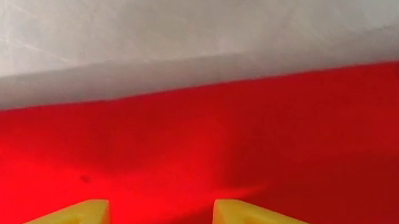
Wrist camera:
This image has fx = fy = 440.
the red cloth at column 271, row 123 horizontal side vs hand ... right
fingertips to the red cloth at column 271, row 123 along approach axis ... 0.5 in
